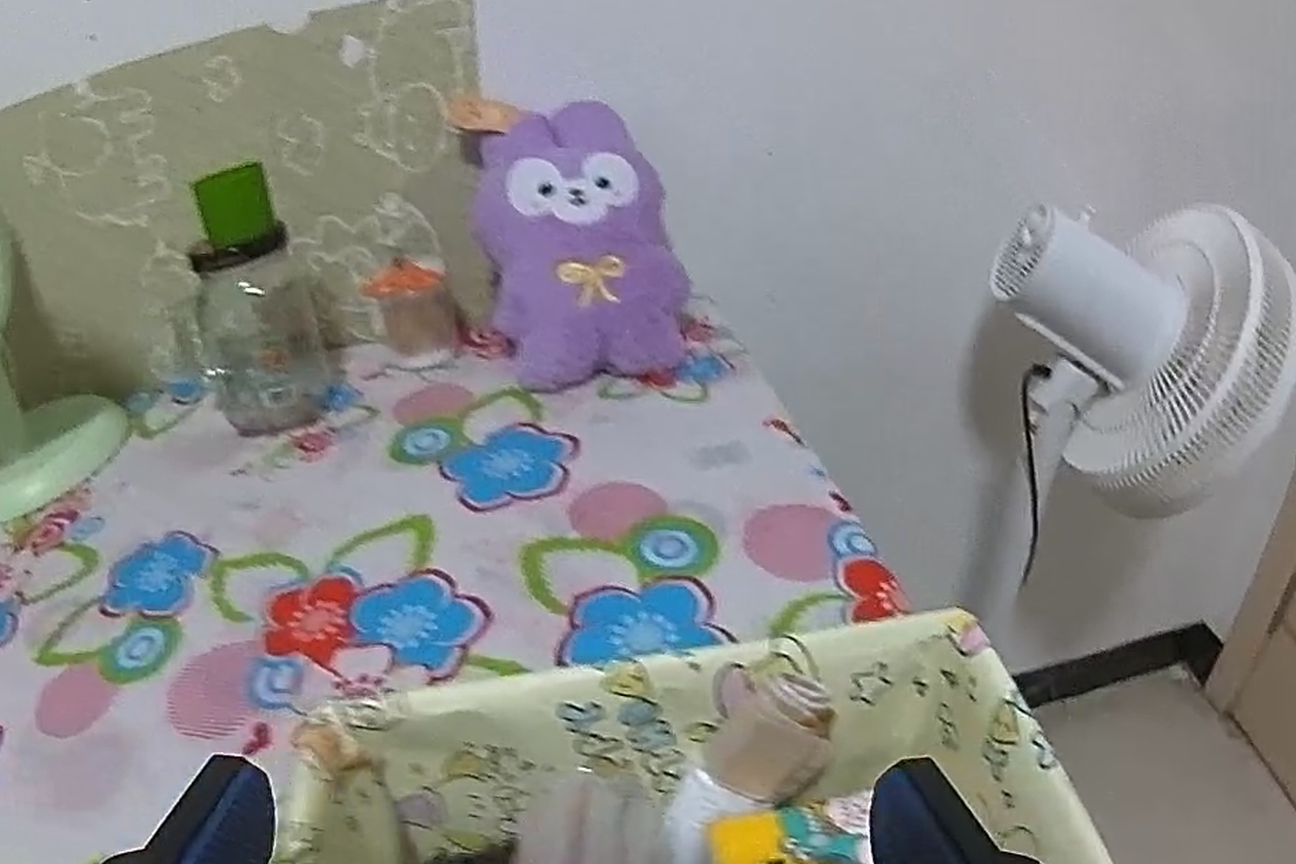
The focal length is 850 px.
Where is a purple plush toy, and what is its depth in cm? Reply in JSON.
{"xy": [582, 251], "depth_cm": 54.7}
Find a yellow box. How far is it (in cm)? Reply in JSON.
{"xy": [993, 700], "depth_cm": 20.6}
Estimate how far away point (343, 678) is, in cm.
37.6
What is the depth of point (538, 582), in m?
0.416
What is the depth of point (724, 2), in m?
0.560
